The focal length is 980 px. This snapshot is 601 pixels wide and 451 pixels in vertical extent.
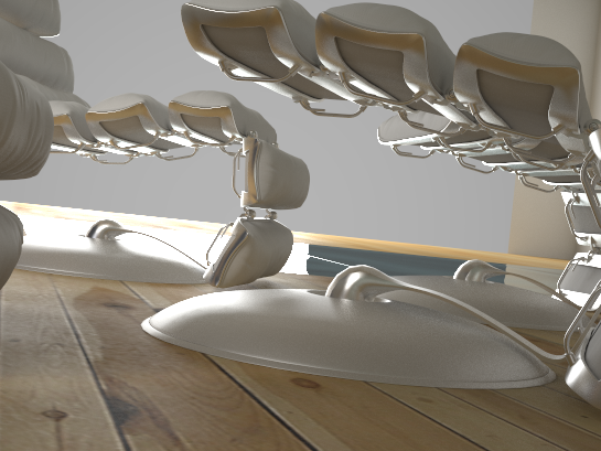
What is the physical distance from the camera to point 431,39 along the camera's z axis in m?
1.06

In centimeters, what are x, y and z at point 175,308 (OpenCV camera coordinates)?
(-16, 11, 128)

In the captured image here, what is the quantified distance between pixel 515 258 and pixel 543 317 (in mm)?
5312

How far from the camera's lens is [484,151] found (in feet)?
6.97

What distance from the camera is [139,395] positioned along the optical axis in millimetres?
848

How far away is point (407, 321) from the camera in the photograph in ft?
3.95

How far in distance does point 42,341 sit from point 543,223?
312 inches

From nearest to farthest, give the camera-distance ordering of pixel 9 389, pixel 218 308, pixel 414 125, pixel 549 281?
pixel 9 389 → pixel 218 308 → pixel 414 125 → pixel 549 281

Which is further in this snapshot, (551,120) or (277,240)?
(277,240)

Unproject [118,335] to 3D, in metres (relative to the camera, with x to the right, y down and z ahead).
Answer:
(-0.22, 0.13, 1.18)

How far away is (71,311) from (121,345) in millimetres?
272

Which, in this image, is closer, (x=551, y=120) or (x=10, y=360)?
(x=10, y=360)

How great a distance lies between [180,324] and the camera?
120 centimetres

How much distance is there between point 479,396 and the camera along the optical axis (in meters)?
1.05

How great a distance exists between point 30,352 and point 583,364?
1.85 feet

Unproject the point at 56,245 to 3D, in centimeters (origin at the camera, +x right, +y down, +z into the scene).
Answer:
(-50, 4, 198)

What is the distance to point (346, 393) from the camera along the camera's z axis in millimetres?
979

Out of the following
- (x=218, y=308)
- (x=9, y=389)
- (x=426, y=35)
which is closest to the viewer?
(x=9, y=389)

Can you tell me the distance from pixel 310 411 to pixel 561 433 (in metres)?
0.23

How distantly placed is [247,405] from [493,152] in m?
1.36

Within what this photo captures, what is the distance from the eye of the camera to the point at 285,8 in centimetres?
109

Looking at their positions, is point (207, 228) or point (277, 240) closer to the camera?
point (277, 240)

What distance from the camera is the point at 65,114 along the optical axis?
1.87m
